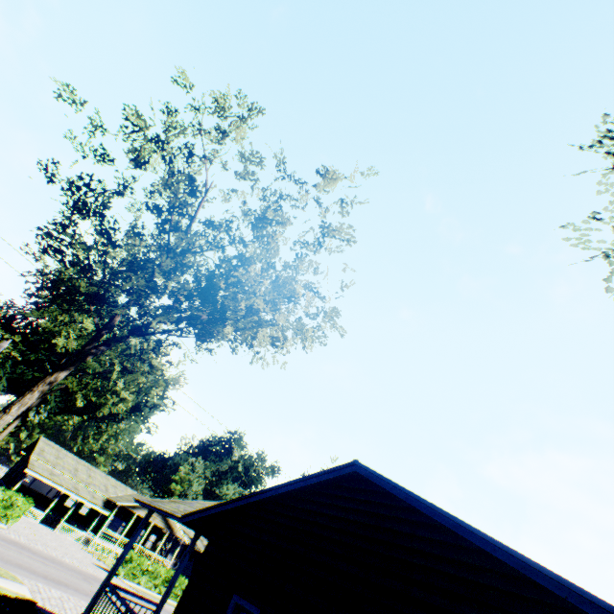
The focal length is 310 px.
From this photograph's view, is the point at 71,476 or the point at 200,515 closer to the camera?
the point at 200,515

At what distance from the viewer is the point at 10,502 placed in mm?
23719

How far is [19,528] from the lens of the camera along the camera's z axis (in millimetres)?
25219

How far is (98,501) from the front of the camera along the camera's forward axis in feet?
119

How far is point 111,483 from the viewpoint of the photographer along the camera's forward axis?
141ft

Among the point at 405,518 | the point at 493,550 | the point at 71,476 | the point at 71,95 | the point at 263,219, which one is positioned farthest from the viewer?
the point at 71,476

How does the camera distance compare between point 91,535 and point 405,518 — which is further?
point 91,535

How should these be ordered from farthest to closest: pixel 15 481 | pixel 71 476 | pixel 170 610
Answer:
pixel 71 476
pixel 15 481
pixel 170 610

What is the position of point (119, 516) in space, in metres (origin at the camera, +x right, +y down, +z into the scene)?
(-23.98, 26.80, 39.25)

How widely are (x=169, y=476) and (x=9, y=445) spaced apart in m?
44.0

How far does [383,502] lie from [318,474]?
1.69 meters

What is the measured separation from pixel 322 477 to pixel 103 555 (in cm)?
4153

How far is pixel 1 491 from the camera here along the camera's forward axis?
2356 cm

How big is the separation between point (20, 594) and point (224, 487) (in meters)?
60.9

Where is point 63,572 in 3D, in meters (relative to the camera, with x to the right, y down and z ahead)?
(-15.58, 17.00, 19.67)

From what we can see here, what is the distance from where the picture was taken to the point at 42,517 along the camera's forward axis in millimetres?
32094

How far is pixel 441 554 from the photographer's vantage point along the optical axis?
18.1 ft

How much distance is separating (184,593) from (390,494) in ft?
21.5

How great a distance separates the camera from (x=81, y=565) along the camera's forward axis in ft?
77.6

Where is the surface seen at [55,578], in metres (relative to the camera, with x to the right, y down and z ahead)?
(-14.29, 15.43, 17.42)

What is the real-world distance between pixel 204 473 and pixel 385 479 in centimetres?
7928

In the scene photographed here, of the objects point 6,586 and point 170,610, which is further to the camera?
point 170,610

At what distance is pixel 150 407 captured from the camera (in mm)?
66312
